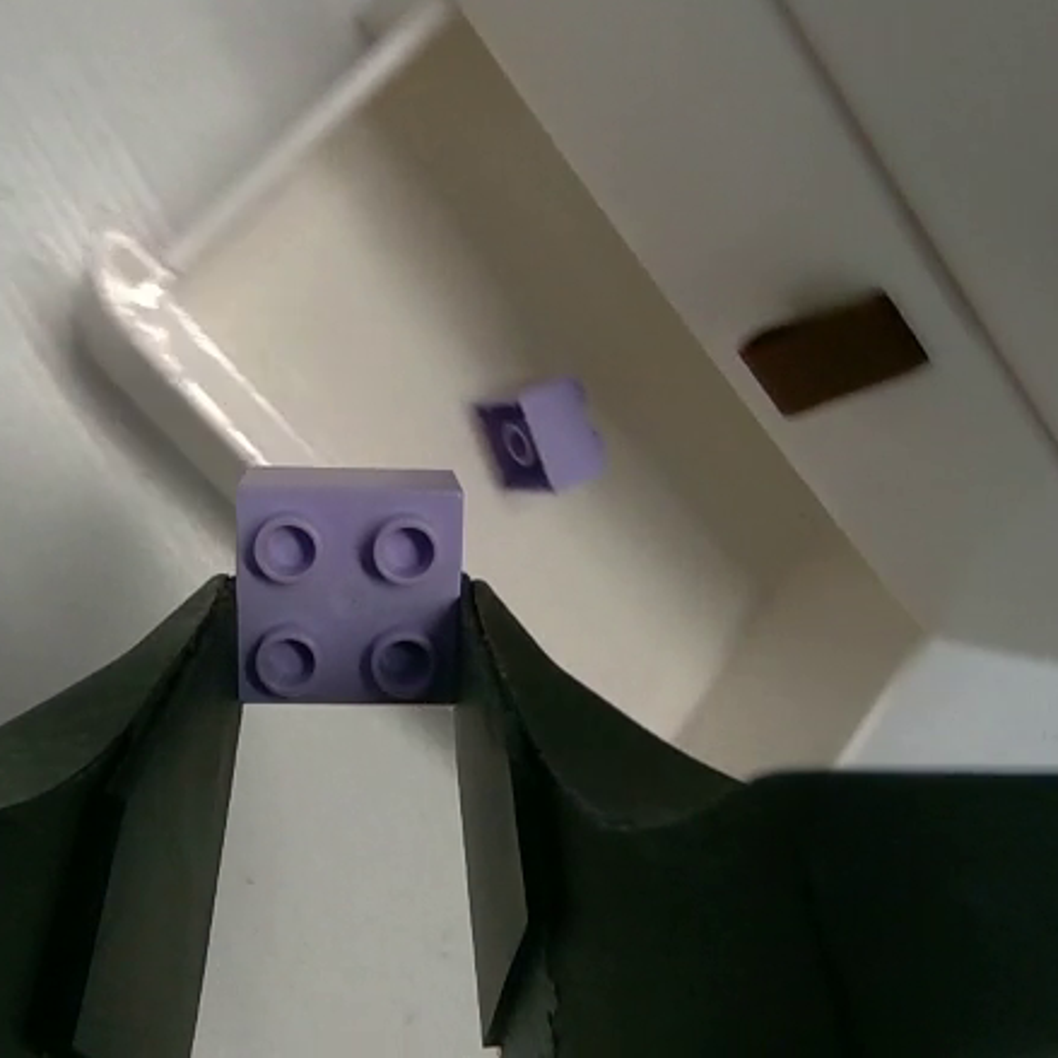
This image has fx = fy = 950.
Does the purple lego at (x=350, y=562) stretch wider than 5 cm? No
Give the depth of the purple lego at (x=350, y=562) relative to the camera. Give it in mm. 133 mm
